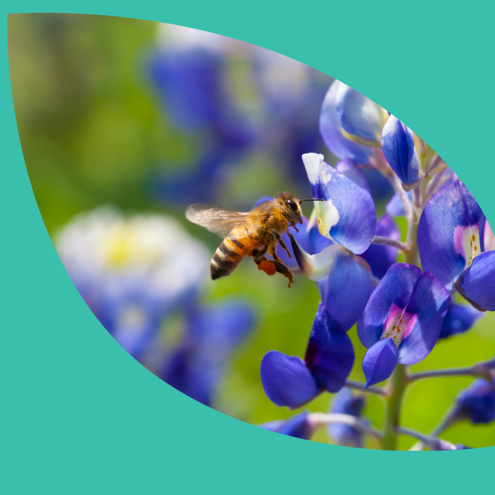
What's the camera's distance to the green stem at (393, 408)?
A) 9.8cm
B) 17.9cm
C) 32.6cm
A

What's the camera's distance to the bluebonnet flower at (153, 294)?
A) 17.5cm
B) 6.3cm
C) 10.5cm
C

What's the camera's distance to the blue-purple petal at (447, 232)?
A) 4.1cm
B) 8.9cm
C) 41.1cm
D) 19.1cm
B

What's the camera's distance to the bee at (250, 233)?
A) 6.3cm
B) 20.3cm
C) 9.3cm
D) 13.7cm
C

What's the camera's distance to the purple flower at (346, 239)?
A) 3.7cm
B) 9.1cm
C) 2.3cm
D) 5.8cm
B

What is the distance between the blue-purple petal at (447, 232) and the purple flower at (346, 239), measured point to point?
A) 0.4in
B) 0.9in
A

